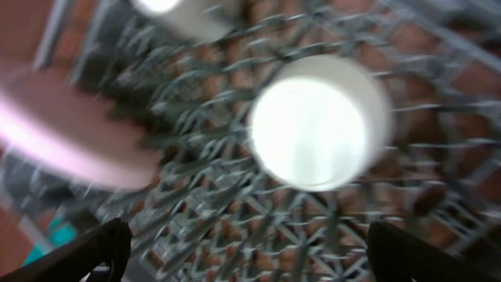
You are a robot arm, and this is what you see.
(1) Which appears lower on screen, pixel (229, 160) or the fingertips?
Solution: The fingertips.
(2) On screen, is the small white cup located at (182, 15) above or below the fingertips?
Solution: Above.
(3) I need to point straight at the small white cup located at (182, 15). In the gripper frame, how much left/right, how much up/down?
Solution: Left: 2.3 in, up: 3.1 in.
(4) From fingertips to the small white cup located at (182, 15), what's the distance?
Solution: 7.9 in.
